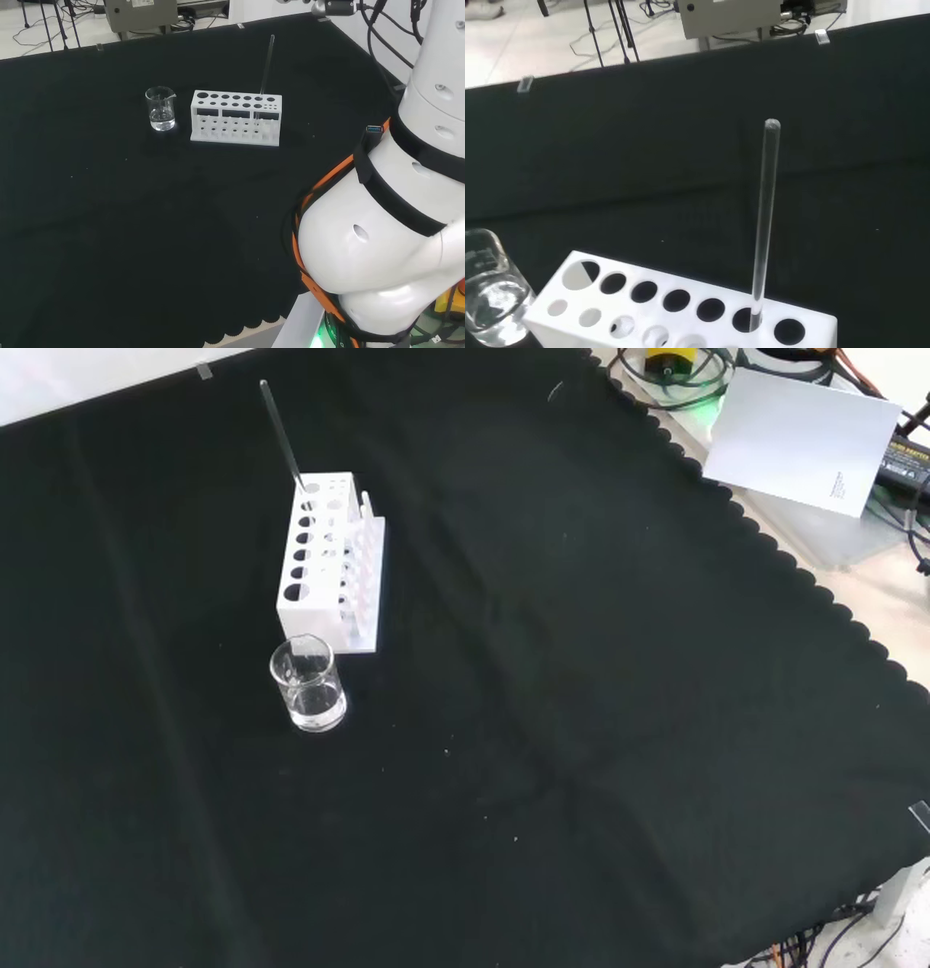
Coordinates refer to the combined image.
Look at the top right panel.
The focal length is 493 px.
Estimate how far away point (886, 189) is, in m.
0.549
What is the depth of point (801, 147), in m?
0.622
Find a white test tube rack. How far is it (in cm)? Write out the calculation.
Position in the image: (709, 340)
Edge pixels: (524, 319), (836, 319)
Size in pixels = 836 − 524 = 312 px
Physical size ≈ 23.4 cm
Distance from the camera = focal length × physical size ÷ size in pixels = 493 × 23.4 ÷ 312 = 37.0 cm
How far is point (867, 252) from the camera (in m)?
0.491
